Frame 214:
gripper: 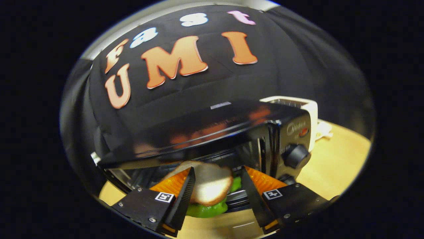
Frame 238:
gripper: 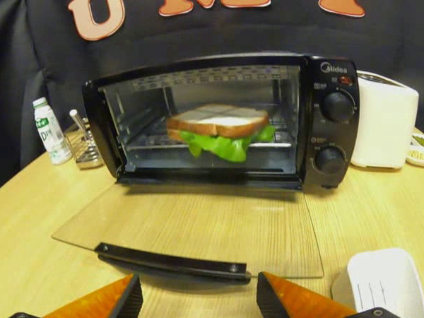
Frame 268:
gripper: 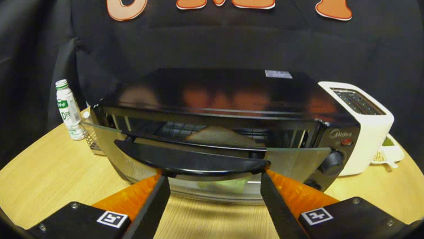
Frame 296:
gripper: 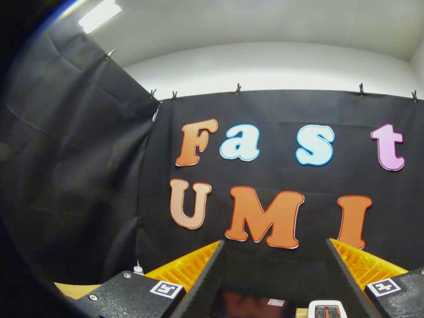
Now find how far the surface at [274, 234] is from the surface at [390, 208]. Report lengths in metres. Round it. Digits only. 0.53
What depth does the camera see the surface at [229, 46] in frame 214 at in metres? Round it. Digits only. 0.45
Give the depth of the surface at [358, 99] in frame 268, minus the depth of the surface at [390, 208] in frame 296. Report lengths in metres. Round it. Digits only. -0.25
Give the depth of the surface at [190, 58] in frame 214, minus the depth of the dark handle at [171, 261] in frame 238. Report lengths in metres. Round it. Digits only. 0.29
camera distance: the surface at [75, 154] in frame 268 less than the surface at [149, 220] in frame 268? nope
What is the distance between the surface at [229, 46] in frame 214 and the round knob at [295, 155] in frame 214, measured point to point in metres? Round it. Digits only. 0.64
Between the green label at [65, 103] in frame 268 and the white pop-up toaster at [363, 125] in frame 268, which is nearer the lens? white pop-up toaster
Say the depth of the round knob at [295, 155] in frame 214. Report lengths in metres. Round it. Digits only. 0.08
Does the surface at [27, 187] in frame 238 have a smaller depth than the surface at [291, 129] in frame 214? nope
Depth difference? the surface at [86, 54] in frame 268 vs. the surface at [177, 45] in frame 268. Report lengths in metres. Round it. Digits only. 0.09
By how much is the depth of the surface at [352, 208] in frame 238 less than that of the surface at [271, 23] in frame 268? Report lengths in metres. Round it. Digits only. 0.24
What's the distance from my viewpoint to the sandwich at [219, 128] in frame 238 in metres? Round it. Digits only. 0.27
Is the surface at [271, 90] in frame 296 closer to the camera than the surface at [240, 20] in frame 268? nope
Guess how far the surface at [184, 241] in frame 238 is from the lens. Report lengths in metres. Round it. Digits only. 0.23
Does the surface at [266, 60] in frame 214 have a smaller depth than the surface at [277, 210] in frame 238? nope
